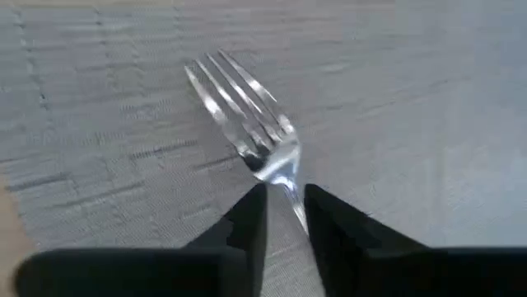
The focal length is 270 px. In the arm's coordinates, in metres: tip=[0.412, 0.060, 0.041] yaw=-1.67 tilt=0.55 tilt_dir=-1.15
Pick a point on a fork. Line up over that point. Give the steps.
Fork: at (269, 148)
Going straight down, the gripper lands at: (249, 180)
Error right in the image ≈ 0.011 m
Error up in the image ≈ 0.017 m
Image right, in the arm's axes = (cos(yaw), sin(yaw)) = (cos(-1.67), sin(-1.67)) = (-0.099, -0.995)
Image up, in the arm's axes = (-sin(yaw), cos(yaw)) = (0.995, -0.099)
Move = error right × image right + error up × image up = 0.011 × (-0.099, -0.995) + 0.017 × (0.995, -0.099) = (0.016, -0.013) m
New position = tip + move = (0.412, 0.060) + (0.016, -0.013) = (0.428, 0.047) m
Length of the move = √(0.016² + (-0.013)²) = 0.021 m
Lined up before moving (within 0.02 m)? 0.021 ≥ 0.02, so no
